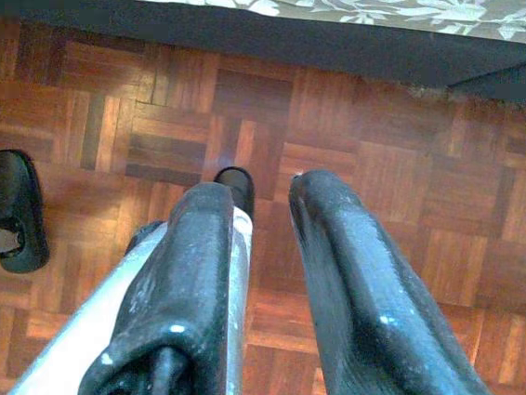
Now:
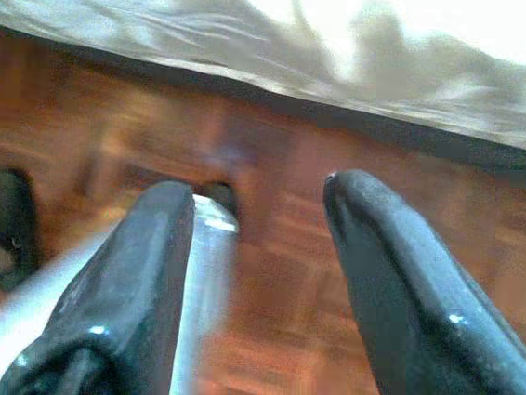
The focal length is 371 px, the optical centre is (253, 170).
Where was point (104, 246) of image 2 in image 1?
on the gripper
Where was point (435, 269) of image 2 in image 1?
on the gripper
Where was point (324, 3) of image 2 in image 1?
out of view
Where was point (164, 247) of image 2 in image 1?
on the gripper
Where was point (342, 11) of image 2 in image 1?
out of view
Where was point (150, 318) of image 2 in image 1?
on the gripper
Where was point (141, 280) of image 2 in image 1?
on the gripper
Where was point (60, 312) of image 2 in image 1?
on the gripper
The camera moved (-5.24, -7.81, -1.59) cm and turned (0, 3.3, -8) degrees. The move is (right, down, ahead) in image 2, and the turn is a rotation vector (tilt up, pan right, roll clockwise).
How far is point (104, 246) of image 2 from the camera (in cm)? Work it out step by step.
In image 1: it moves with the camera, so can't triangulate
Depth by eye ≈ 6.7 cm
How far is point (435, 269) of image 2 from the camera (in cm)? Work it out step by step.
In image 1: it moves with the camera, so can't triangulate
Depth by eye ≈ 6.0 cm
